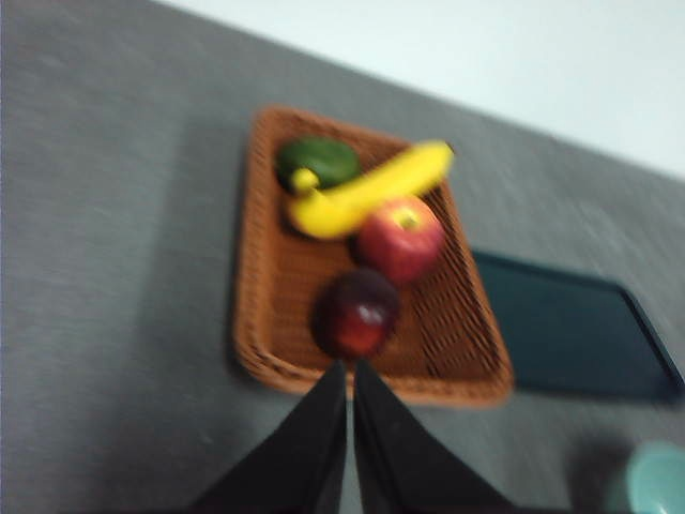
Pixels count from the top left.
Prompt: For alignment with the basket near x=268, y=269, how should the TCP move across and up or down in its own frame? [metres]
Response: Left by 0.061 meters, then down by 0.061 meters.

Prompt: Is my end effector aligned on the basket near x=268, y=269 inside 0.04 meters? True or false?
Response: False.

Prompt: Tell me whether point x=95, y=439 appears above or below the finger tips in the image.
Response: Below.

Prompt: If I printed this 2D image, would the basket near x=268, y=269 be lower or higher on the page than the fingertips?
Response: Higher.

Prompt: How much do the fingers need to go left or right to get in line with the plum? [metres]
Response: Right by 0.003 meters.

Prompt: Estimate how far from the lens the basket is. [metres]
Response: ~0.353 meters.

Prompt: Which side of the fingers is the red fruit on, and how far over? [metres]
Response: Right by 0.039 meters.

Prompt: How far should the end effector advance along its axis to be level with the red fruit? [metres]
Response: ~0.259 meters.

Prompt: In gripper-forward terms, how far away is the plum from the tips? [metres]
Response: ~0.187 meters.

